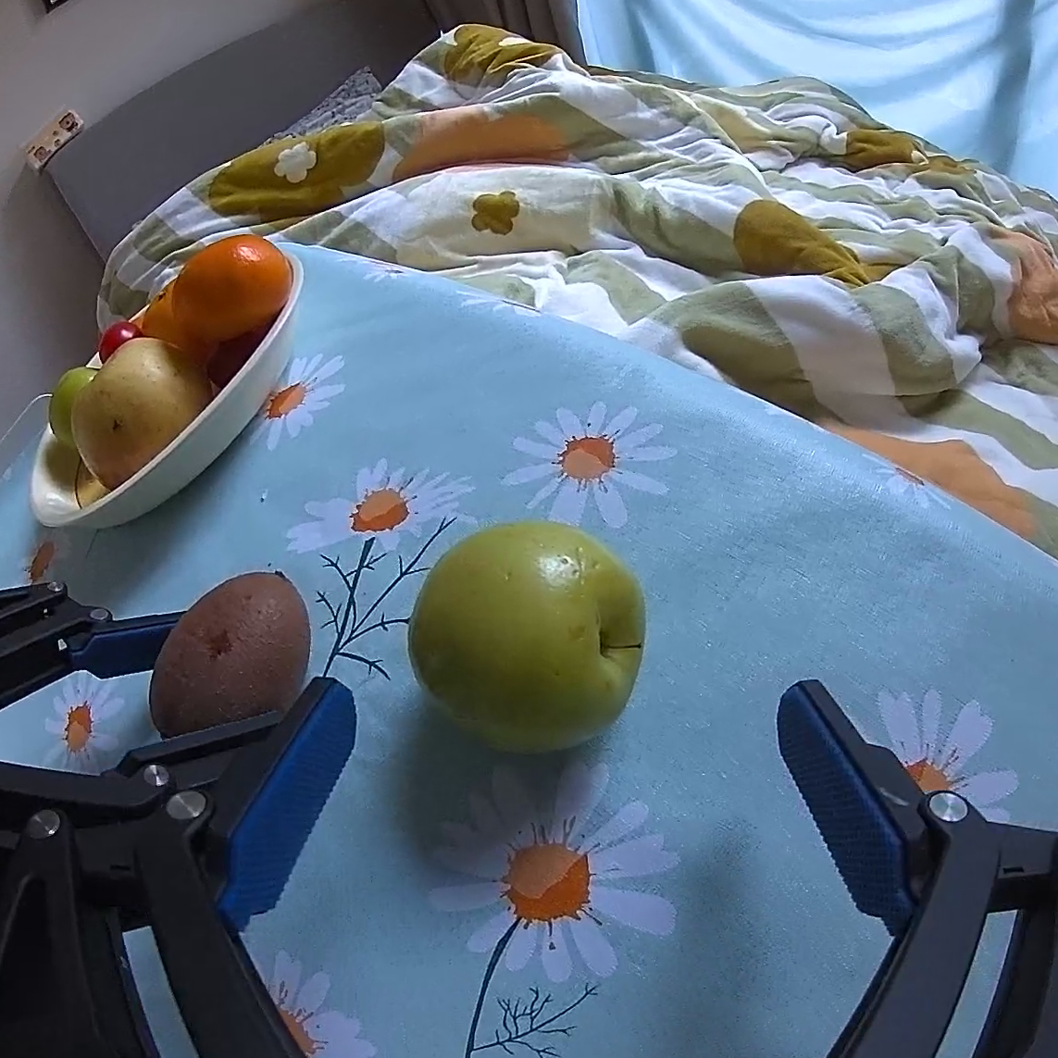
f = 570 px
the green apple seen at (527, 621) camera depth:
111mm
grip width for the green apple seen at (527, 621):
54mm
the kiwi seen at (234, 659)/the flowered duvet seen at (804, 254) farther from lens:
the flowered duvet
the bowl depth (from camera):
210mm
